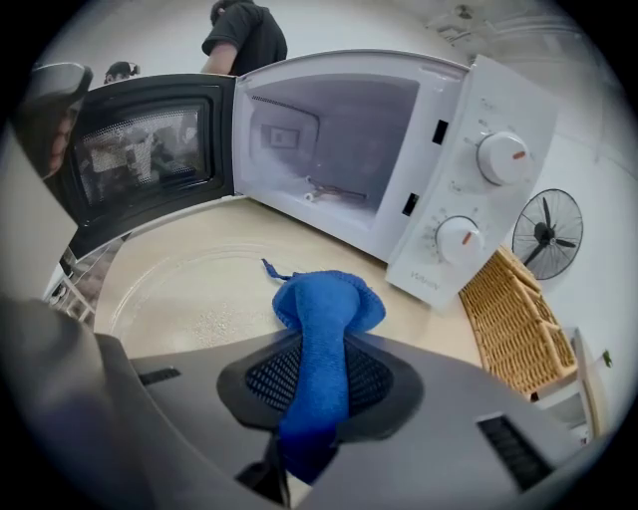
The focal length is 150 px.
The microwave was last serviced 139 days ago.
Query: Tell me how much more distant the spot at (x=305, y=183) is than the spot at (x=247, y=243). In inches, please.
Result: 6.3 in
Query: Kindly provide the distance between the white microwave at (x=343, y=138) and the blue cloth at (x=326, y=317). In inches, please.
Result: 17.7 in
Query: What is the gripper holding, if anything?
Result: The gripper is holding a blue cloth.
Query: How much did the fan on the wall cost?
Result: The photo can't show what the fan cost, so I can't tell.
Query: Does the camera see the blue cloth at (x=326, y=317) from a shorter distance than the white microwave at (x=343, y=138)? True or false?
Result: True
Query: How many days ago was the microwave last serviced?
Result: 139 days ago
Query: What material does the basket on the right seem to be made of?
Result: Wicker
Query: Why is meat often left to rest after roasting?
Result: Resting lets the juices settle back through the meat, so less runs out when it's cut.
